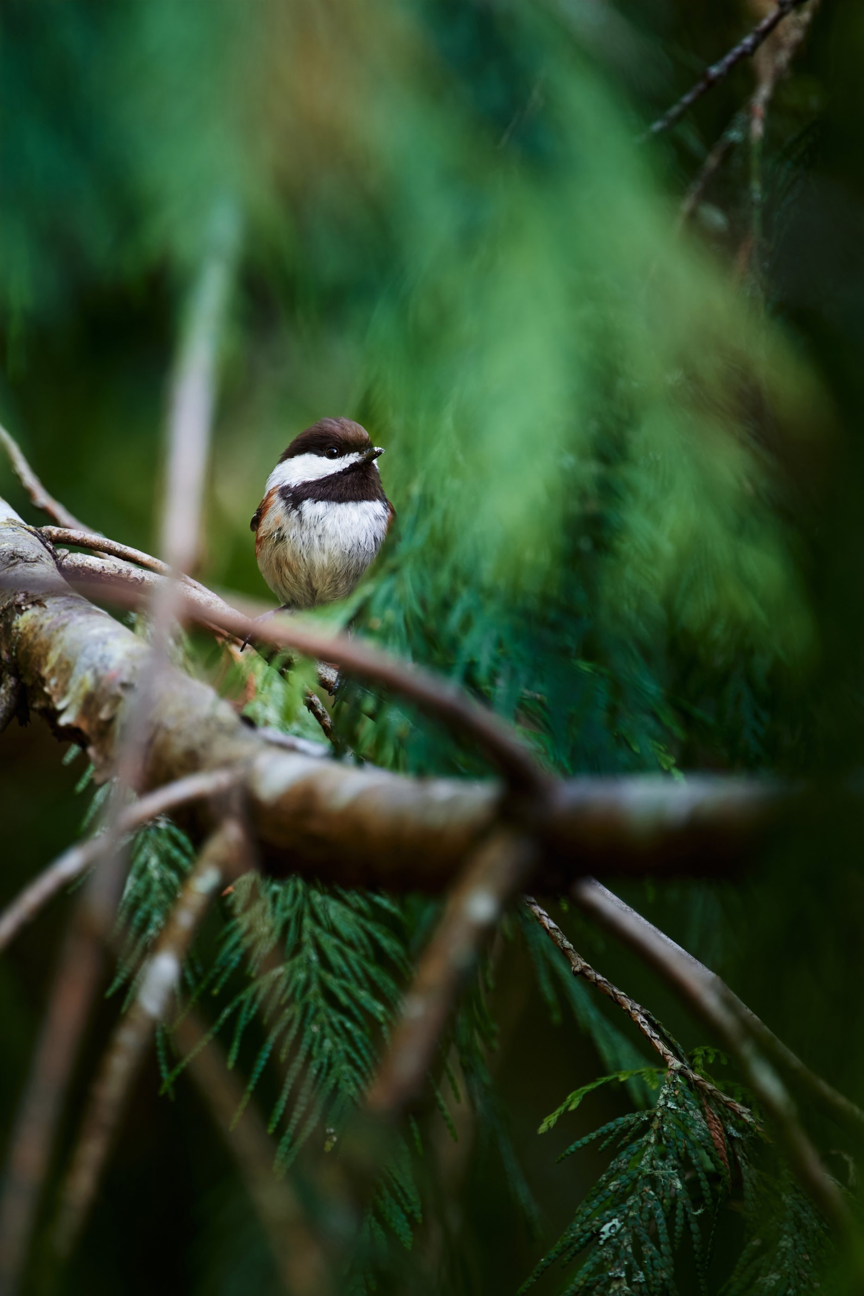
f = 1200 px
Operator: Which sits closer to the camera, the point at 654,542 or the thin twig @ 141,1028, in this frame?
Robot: the thin twig @ 141,1028
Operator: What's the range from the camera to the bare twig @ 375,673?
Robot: ~16.6 inches
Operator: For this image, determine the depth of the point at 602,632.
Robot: ~21.1 inches
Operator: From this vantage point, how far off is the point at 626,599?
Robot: ~21.5 inches
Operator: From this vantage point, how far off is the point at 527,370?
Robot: ~19.8 inches
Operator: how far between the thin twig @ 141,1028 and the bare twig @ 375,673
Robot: ~5.6 inches
